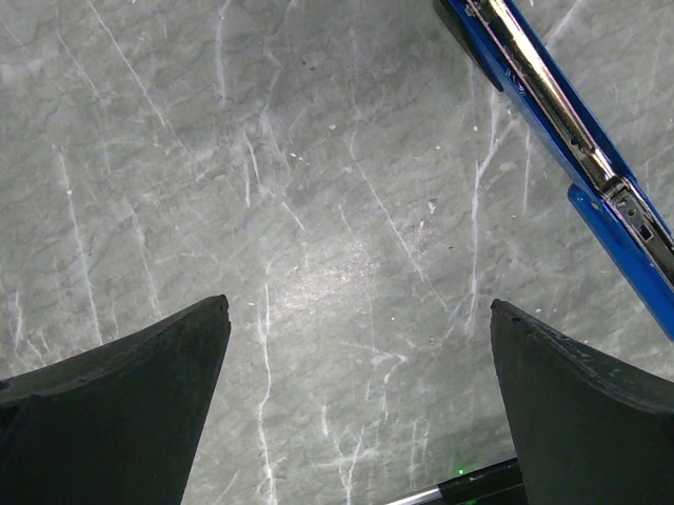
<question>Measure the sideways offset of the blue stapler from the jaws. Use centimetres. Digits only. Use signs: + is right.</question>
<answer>+5.6</answer>
